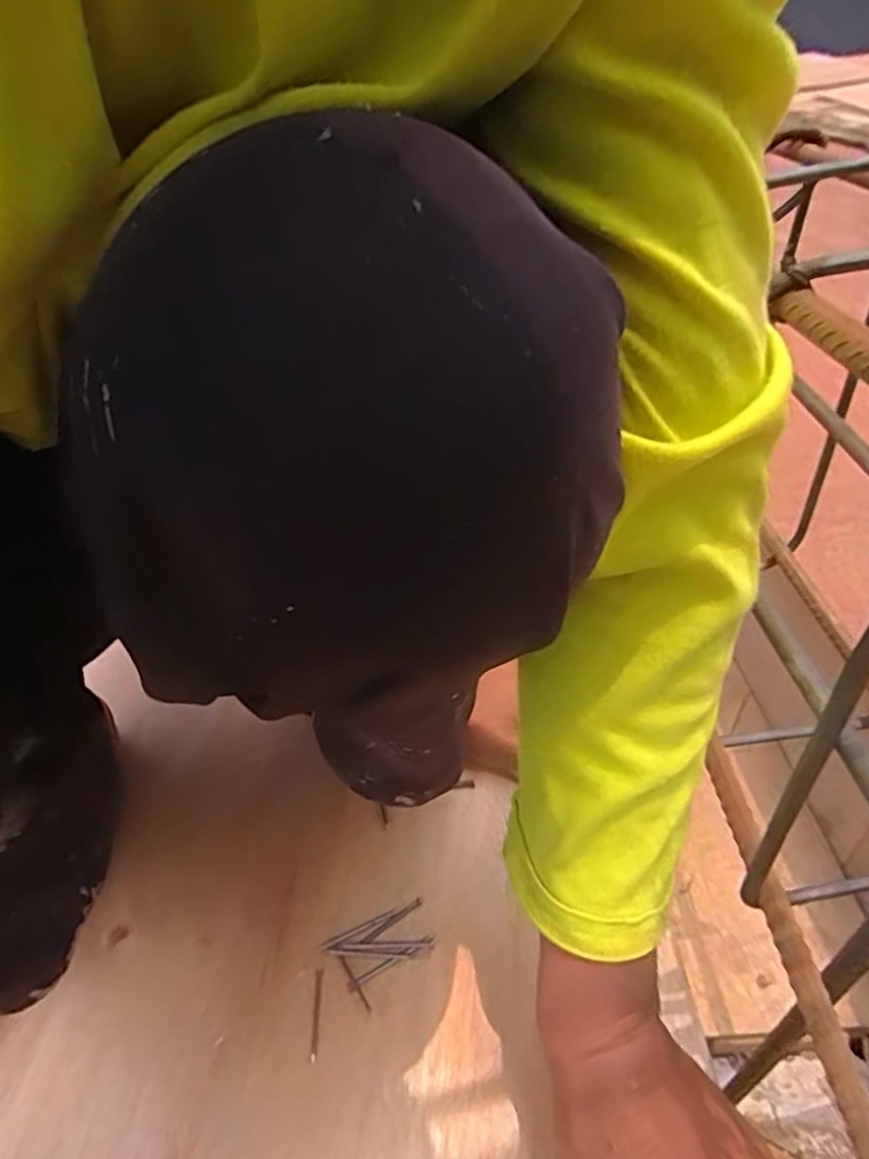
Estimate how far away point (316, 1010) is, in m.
0.348
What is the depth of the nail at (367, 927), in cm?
38.1
